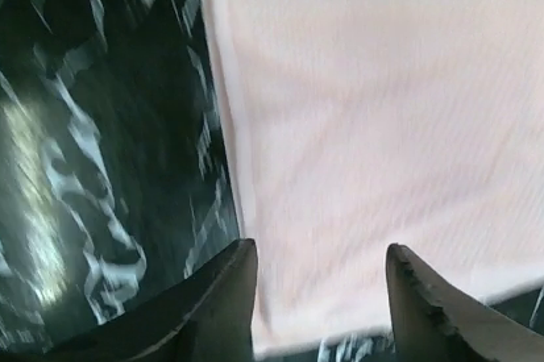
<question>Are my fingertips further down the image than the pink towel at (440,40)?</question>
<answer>yes</answer>
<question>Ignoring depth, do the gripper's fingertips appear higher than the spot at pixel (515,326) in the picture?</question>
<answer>yes</answer>
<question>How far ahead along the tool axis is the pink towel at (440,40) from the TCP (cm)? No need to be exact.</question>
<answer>14 cm</answer>
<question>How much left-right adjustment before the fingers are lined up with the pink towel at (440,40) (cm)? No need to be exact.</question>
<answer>6 cm right</answer>
